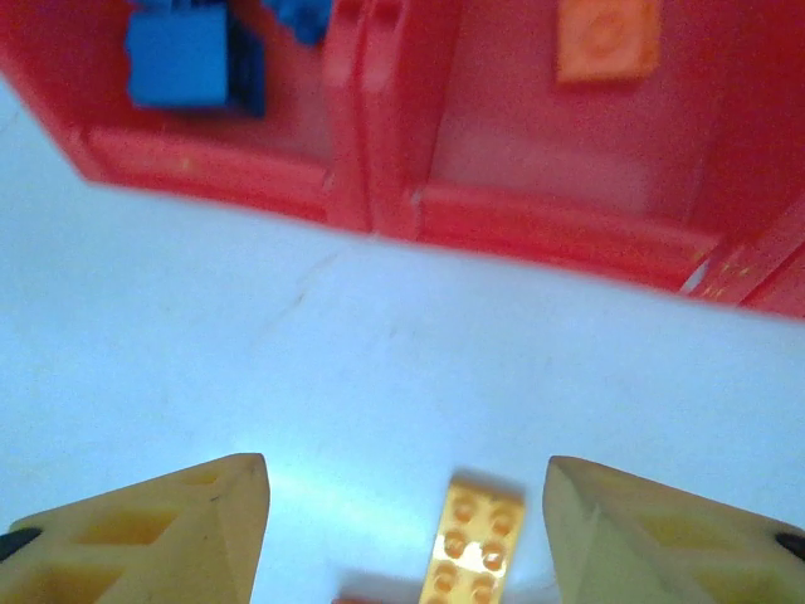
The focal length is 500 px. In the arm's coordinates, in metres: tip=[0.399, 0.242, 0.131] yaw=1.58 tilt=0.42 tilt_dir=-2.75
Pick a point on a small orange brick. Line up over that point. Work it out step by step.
Small orange brick: at (608, 37)
Where the gripper would land: (450, 362)
Error right in the image ≈ 0.054 m
Error up in the image ≈ 0.119 m
Image right, in the arm's axes = (cos(yaw), sin(yaw)) = (cos(1.58), sin(1.58)) = (-0.009, 1.000)
Image up, in the arm's axes = (-sin(yaw), cos(yaw)) = (-1.000, -0.009)
Move = error right × image right + error up × image up = 0.054 × (-0.009, 1.000) + 0.119 × (-1.000, -0.009) = (-0.119, 0.053) m
Goal = tip + move = (0.399, 0.242) + (-0.119, 0.053) = (0.280, 0.295) m
Distance to move = √((-0.119)² + 0.053²) = 0.130 m
Lined up before moving (within 0.02 m)? 0.130 ≥ 0.02, so no
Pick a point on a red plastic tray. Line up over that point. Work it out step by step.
Red plastic tray: at (429, 128)
Where the gripper would land: (450, 362)
Error right in the image ≈ -0.006 m
Error up in the image ≈ 0.088 m
Image right, in the arm's axes = (cos(yaw), sin(yaw)) = (cos(1.58), sin(1.58)) = (-0.009, 1.000)
Image up, in the arm's axes = (-sin(yaw), cos(yaw)) = (-1.000, -0.009)
Move = error right × image right + error up × image up = -0.006 × (-0.009, 1.000) + 0.088 × (-1.000, -0.009) = (-0.088, -0.007) m
Goal = tip + move = (0.399, 0.242) + (-0.088, -0.007) = (0.311, 0.235) m
Distance to move = √((-0.088)² + (-0.007)²) = 0.088 m
Lined up before moving (within 0.02 m)? 0.088 ≥ 0.02, so no
